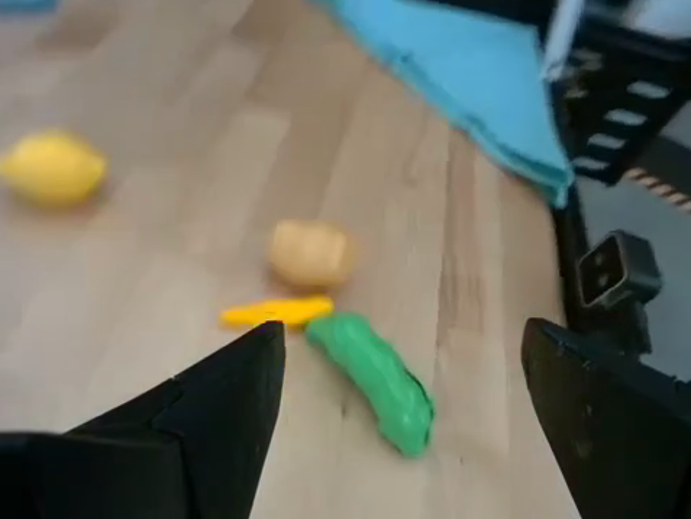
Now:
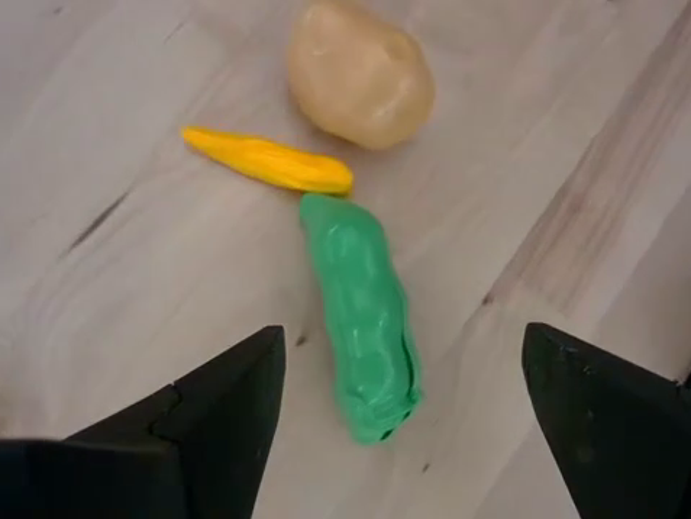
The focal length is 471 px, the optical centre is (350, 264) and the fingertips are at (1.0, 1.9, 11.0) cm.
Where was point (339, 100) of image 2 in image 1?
[308, 265]
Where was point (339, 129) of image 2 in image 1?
[314, 280]
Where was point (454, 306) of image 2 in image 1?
[422, 355]
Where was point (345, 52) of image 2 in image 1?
[300, 241]
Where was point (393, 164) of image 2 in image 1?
[347, 292]
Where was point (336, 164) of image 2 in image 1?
[320, 297]
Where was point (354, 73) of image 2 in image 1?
[310, 249]
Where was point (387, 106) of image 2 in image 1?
[334, 258]
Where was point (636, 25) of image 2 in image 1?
[428, 191]
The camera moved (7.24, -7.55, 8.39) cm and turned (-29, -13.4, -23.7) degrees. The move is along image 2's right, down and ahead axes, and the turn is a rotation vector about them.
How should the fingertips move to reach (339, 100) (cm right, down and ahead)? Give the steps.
Same point in image 1: (308, 265)
Lens distortion: small
Without the rotation = (308, 265) rotated by (29, 13.4, 23.7) degrees = (479, 14)
Disparity in x = 479 - 339 = 140 px
Pixels from centre = 479 - 350 = 129 px
Depth = (focal length × move right - pixels from centre × move ahead) / disparity = (471 × 7.24 - 129 × 8.39) / 140 = (3410.04 - 1082.31) / 140 = 2327.73 / 140 = 16.6 cm
Right of the camera = (x - centre x) × depth / focal length = (339 - 350) × 16.6 / 471 = -0.4 cm
Down from the camera = (y - centre y) × depth / focal length = (100 - 264) × 16.6 / 471 = -5.8 cm
From the fingertips = (right, down, depth) - fingertips = (-0.4, -5.8, 16.6) - (1.0, 1.9, 11.0) = (-1.4, -7.7, 5.6) cm
Between the fingers? no
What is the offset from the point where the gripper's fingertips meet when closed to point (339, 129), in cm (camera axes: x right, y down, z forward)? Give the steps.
Same point in image 1: (314, 280)
Lens distortion: small
Without the rotation = (314, 280) rotated by (29, 13.4, 23.7) degrees = (477, 35)
Disparity in x = 477 - 339 = 138 px
Pixels from centre = 477 - 350 = 127 px
Depth = (focal length × move right - pixels from centre × move ahead) / disparity = (471 × 7.24 - 127 × 8.39) / 138 = (3410.04 - 1065.53) / 138 = 2344.51 / 138 = 17.0 cm
Right of the camera = (x - centre x) × depth / focal length = (339 - 350) × 17.0 / 471 = -0.4 cm
Down from the camera = (y - centre y) × depth / focal length = (129 - 264) × 17.0 / 471 = -4.9 cm
From the fingertips = (right, down, depth) - fingertips = (-0.4, -4.9, 17.0) - (1.0, 1.9, 11.0) = (-1.4, -6.8, 6.0) cm
Between the fingers? no
